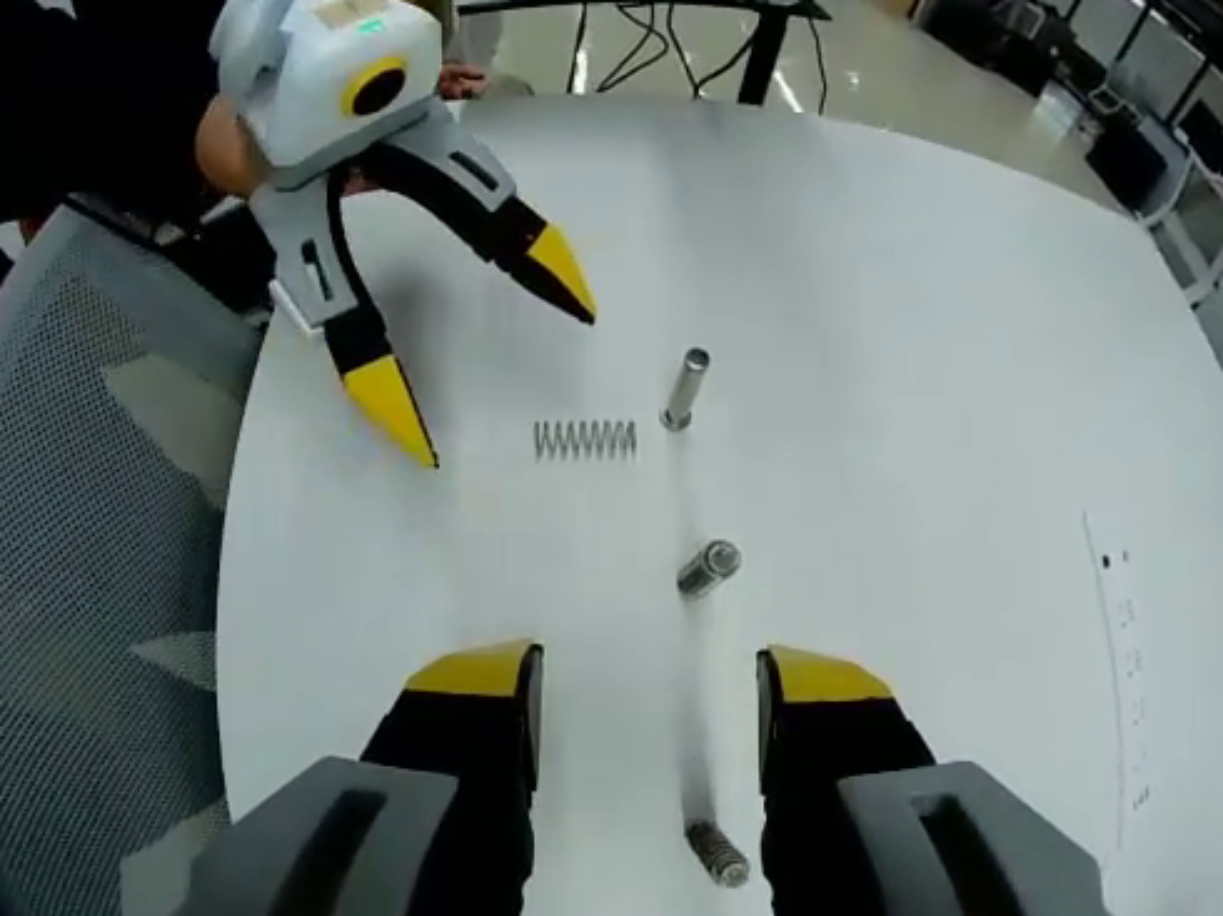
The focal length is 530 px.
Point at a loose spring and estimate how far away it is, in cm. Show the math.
Location: (587, 440)
Edge pixels: (535, 440), (637, 440)
Apparent span = 637 - 535 = 102 px
Real span: about 5.4 cm
Distance = focal length * real span / apparent span = 530 * 5.4 / 102 = 28.1 cm
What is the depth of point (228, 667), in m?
0.194
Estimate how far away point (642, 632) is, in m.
0.235
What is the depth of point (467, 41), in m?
1.628
